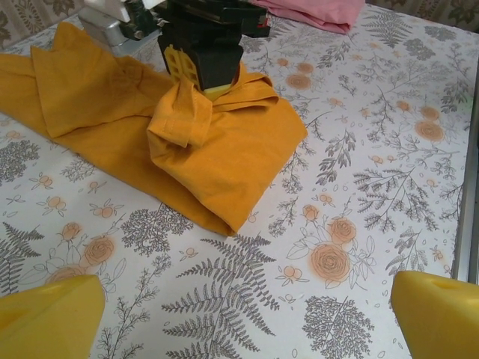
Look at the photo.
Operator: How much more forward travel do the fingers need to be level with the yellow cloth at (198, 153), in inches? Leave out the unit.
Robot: 7.3
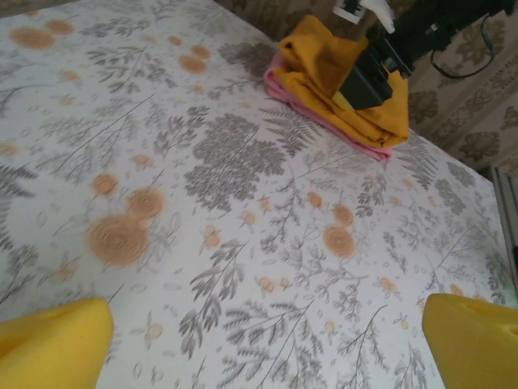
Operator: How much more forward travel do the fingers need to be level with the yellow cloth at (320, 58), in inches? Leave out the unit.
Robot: 16.5
